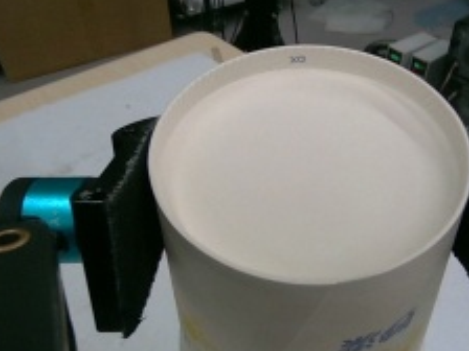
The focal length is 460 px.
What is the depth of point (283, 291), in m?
0.070
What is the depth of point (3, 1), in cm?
168.9
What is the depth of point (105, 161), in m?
0.500
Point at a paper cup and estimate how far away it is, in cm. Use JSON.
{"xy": [310, 155], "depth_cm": 8.8}
